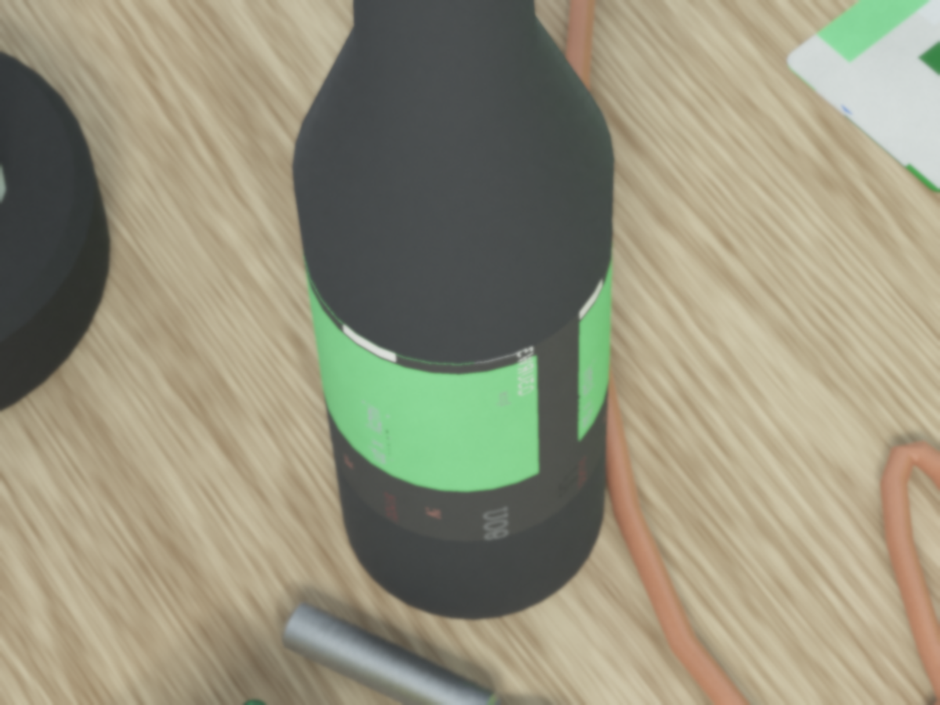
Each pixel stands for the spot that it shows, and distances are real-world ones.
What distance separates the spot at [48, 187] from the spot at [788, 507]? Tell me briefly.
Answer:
184 millimeters
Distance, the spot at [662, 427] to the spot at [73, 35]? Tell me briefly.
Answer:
Best guess: 184 millimeters.
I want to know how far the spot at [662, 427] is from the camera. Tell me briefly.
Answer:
About 656 millimeters.
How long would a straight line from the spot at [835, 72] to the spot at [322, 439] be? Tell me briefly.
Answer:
Roughly 160 millimeters.
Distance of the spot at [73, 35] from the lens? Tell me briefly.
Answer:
Somewhere near 716 millimeters.
